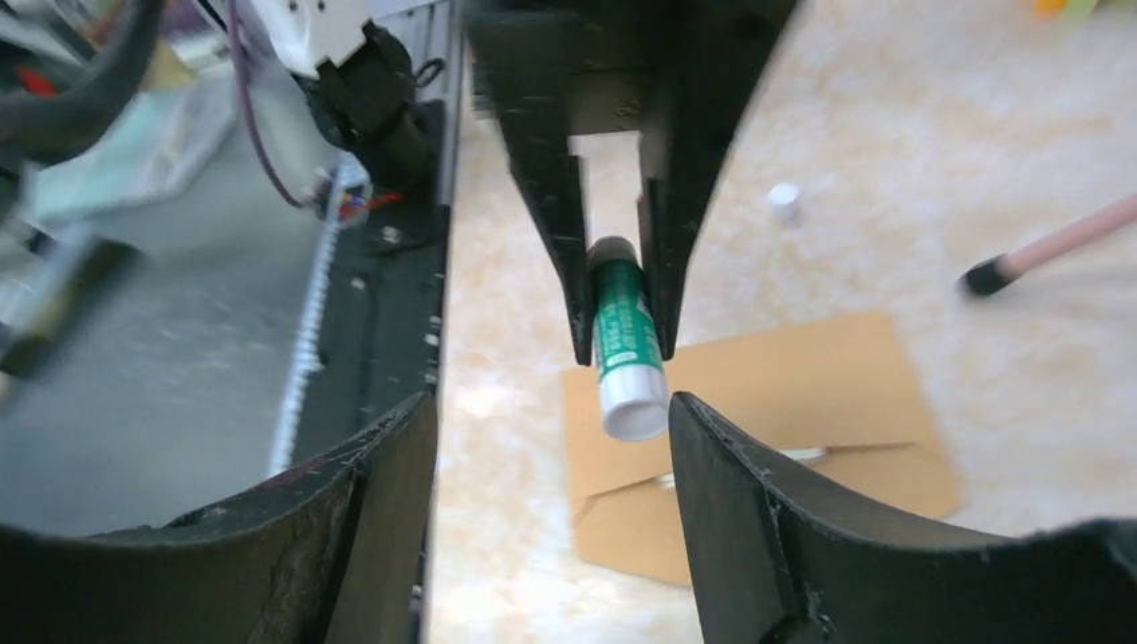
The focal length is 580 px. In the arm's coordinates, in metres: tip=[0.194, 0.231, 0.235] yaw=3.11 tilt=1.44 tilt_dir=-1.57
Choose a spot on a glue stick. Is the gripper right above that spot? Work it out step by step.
Glue stick: at (629, 361)
Going straight down, the gripper lands at: (656, 564)
Error right in the image ≈ 0.019 m, after correcting for the viewing angle (in raw pixels, the point is left of the landing spot)
Error up in the image ≈ 0.014 m
Image right, in the arm's axes = (cos(yaw), sin(yaw)) = (cos(3.11), sin(3.11)) = (-1.000, 0.032)
Image up, in the arm's axes = (-sin(yaw), cos(yaw)) = (-0.032, -1.000)
Move = error right × image right + error up × image up = 0.019 × (-1.000, 0.032) + 0.014 × (-0.032, -1.000) = (-0.019, -0.013) m
New position = tip + move = (0.194, 0.231) + (-0.019, -0.013) = (0.175, 0.218) m
Length of the move = √((-0.019)² + (-0.013)²) = 0.023 m
Lined up (within 0.02 m)? 0.023 ≥ 0.02, so no
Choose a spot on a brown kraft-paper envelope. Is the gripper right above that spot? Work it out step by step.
Brown kraft-paper envelope: at (811, 383)
Going straight down, the gripper lands at: (656, 564)
Error right in the image ≈ 0.106 m
Error up in the image ≈ 0.101 m
Image right, in the arm's axes = (cos(yaw), sin(yaw)) = (cos(3.11), sin(3.11)) = (-1.000, 0.032)
Image up, in the arm's axes = (-sin(yaw), cos(yaw)) = (-0.032, -1.000)
Move = error right × image right + error up × image up = 0.106 × (-1.000, 0.032) + 0.101 × (-0.032, -1.000) = (-0.109, -0.098) m
New position = tip + move = (0.194, 0.231) + (-0.109, -0.098) = (0.085, 0.133) m
Length of the move = √((-0.109)² + (-0.098)²) = 0.147 m
Lined up (within 0.02 m)? 0.147 ≥ 0.02, so no
